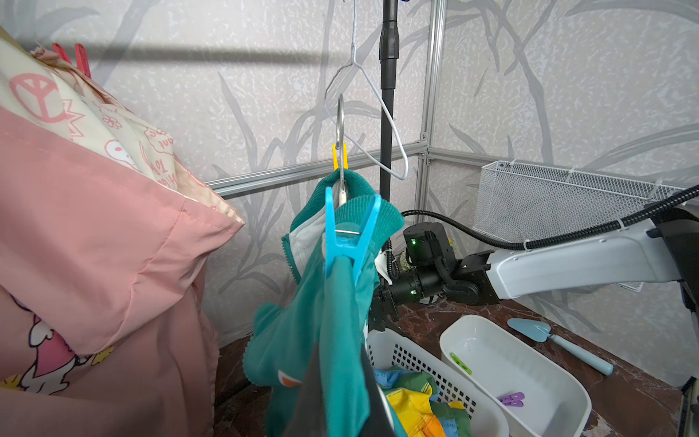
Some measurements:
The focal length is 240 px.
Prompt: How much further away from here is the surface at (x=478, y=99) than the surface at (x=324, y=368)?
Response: Around 669 mm

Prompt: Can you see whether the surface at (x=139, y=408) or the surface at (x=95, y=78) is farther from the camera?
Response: The surface at (x=95, y=78)

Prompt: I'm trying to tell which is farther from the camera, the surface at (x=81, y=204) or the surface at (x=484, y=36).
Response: The surface at (x=484, y=36)

